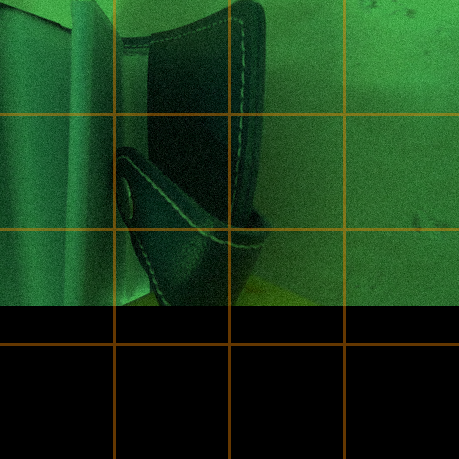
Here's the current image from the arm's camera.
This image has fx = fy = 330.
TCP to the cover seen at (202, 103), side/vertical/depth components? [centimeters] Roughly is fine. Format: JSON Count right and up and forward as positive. {"right_cm": 0, "up_cm": 5, "forward_cm": 1}
